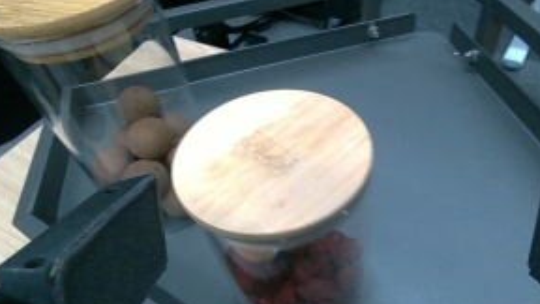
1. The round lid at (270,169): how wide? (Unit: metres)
0.065 m
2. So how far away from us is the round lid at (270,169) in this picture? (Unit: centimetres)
13.1 cm
